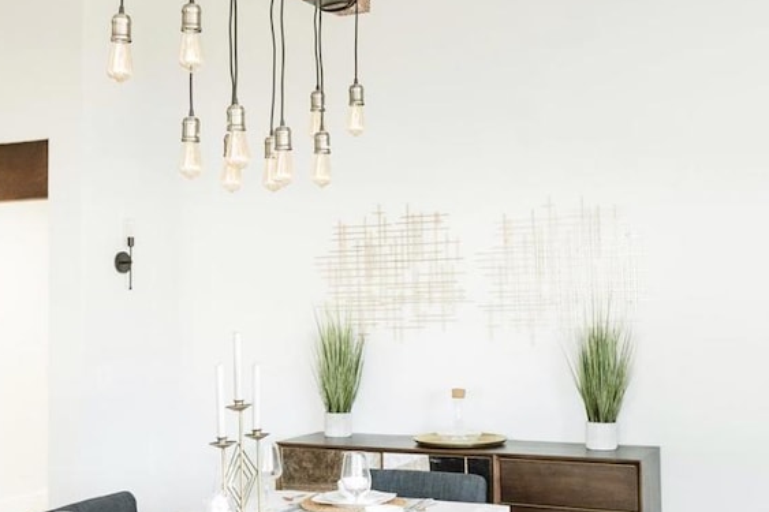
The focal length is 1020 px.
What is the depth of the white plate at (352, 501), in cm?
306.9
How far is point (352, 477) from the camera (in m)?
2.996
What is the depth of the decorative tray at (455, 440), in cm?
434.0
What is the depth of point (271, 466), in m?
2.555
